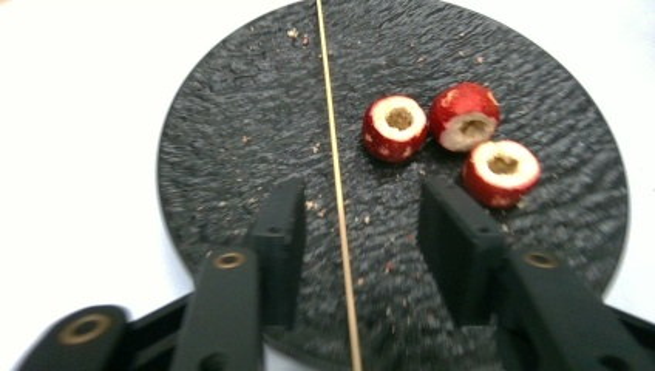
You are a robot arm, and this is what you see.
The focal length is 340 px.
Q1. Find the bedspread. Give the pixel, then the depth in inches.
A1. bedspread not found

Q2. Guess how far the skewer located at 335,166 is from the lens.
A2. 6.3in

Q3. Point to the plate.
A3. 232,139

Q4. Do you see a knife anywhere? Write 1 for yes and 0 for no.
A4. 0

